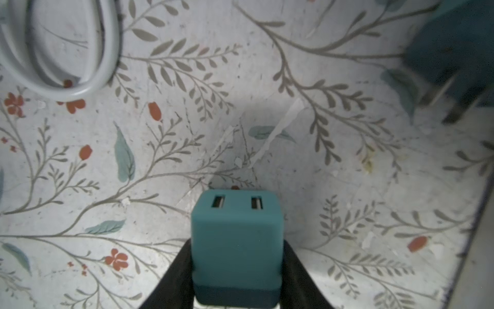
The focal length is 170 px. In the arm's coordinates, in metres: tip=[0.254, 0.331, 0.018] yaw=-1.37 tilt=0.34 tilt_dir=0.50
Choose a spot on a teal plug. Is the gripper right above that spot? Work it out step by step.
Teal plug: pixel (237, 241)
Going straight down, the gripper lands at: (236, 249)
Error right in the picture ~ 0.003 m
Error up in the picture ~ 0.018 m
Picture right, in the arm's axes = (cos(yaw), sin(yaw)) = (cos(-1.37), sin(-1.37)) = (0.199, -0.980)
Picture up, in the arm's axes = (-sin(yaw), cos(yaw)) = (0.980, 0.199)
Move = error right * picture right + error up * picture up = 0.003 * (0.199, -0.980) + 0.018 * (0.980, 0.199) = (0.018, 0.001) m
Target = tip + move = (0.254, 0.331) + (0.018, 0.001) = (0.272, 0.332) m
Distance to move = sqrt(0.018**2 + 0.001**2) = 0.018 m
Lined up (within 0.02 m)? 0.018 < 0.02, so yes
